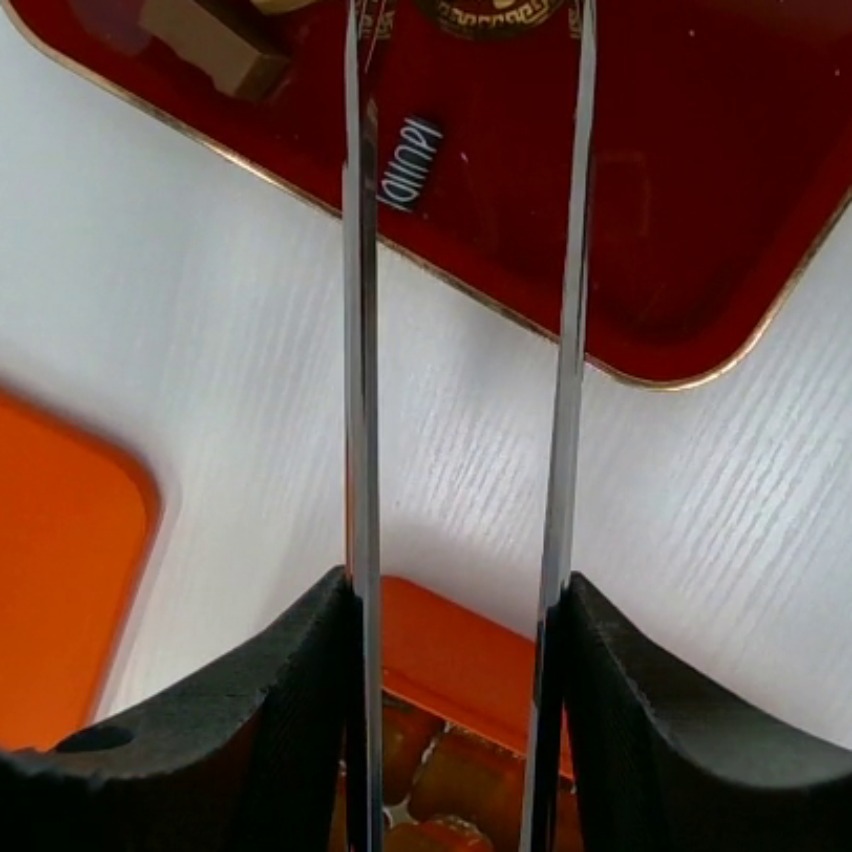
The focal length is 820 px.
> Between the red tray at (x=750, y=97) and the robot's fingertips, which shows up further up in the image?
The red tray at (x=750, y=97)
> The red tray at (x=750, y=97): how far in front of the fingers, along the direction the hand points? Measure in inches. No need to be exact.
Approximately 6 inches
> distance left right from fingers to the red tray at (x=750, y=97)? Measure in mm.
Right: 78 millimeters
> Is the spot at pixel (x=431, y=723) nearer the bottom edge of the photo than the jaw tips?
Yes
